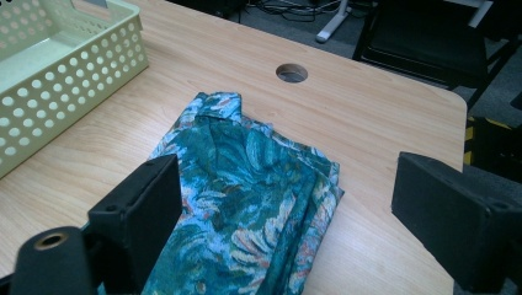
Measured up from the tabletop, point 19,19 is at 4.3 centimetres.
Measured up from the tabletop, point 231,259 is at 1.6 centimetres.
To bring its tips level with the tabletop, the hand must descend 16.4 centimetres.
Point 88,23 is 3.8 centimetres above the tabletop.
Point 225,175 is 1.7 centimetres above the tabletop.
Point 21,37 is 2.1 centimetres above the tabletop.
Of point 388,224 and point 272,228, point 272,228 is higher.
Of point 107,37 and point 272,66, point 272,66 is lower.
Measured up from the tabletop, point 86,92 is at 2.8 centimetres.
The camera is 25.7 centimetres above the tabletop.
